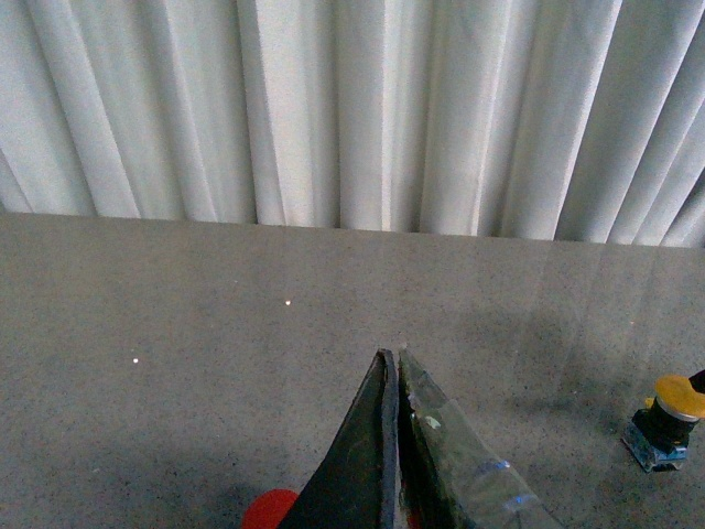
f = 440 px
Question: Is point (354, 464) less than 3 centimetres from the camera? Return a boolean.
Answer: false

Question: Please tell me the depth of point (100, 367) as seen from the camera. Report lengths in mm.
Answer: 428 millimetres

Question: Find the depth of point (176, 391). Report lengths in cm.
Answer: 40.2 centimetres

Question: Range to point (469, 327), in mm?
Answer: 493 millimetres

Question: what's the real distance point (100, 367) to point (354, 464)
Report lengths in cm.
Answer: 44.4 centimetres

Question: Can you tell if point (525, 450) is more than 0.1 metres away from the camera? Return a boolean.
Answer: true

